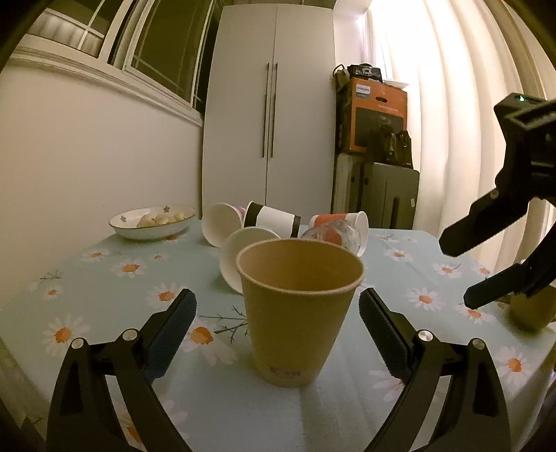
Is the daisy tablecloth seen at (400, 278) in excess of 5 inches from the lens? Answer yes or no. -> Yes.
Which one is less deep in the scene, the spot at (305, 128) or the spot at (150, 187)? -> The spot at (150, 187).
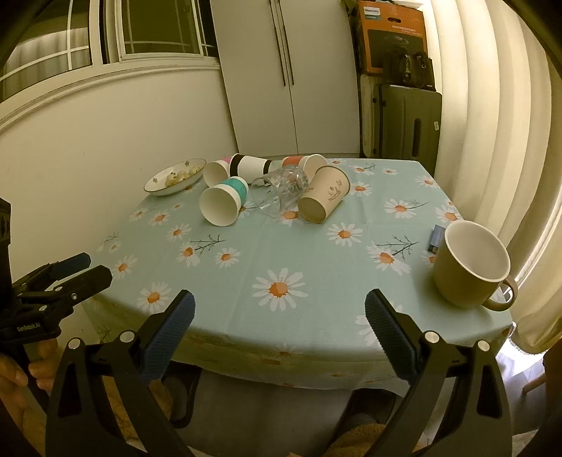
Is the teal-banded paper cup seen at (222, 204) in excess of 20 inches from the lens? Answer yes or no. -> No.
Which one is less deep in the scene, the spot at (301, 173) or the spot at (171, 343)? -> The spot at (171, 343).
